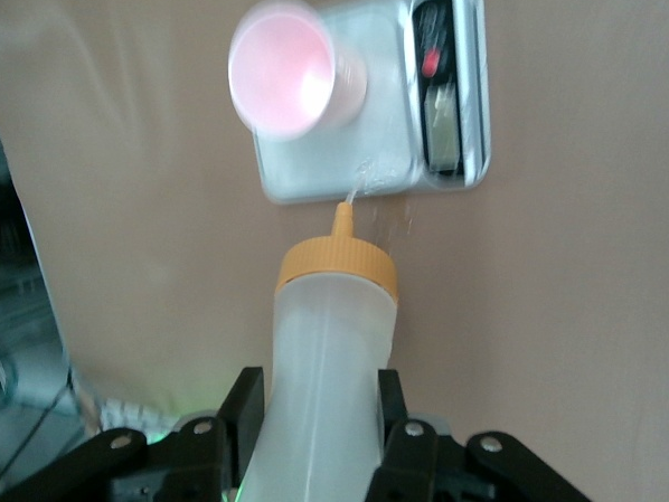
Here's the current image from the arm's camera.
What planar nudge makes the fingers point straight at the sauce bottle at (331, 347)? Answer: I'd say 0.4 cm to the right and 1.8 cm up.
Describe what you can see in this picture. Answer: Your black gripper is holding a translucent squeeze bottle with a yellow-orange cap, pointed toward a silver scale with a pinkish cup on it, over a brown surface.
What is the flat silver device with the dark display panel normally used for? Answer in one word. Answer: Weighing
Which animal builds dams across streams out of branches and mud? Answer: Beavers build dams out of branches and mud.
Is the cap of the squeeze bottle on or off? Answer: It's on
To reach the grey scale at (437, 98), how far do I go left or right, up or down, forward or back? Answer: 8.0 cm to the right, 14.4 cm up and 18.5 cm forward in the hand's frame.
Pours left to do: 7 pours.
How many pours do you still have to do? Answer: 7 pours
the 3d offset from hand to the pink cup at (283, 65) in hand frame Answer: To get to the pink cup at (283, 65): 3.3 cm to the left, 15.8 cm up and 14.5 cm forward.
